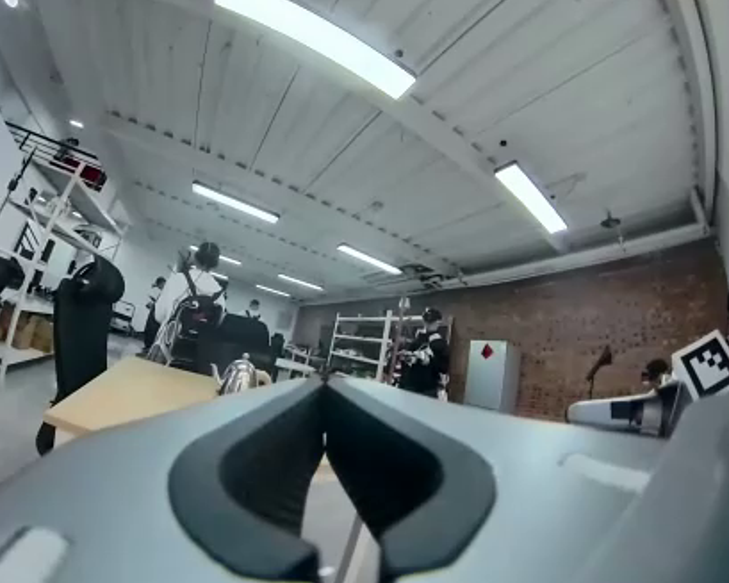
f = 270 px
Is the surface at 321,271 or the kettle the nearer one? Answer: The kettle
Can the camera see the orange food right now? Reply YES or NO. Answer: NO
